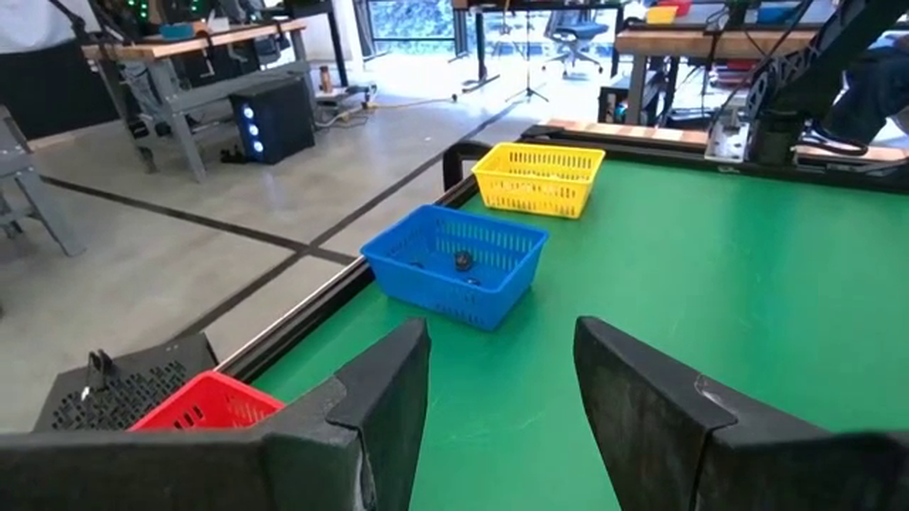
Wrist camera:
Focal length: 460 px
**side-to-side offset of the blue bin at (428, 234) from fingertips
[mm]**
49 millimeters left

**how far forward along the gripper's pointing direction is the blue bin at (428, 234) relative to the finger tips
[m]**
about 0.428 meters

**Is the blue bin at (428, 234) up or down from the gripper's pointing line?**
down

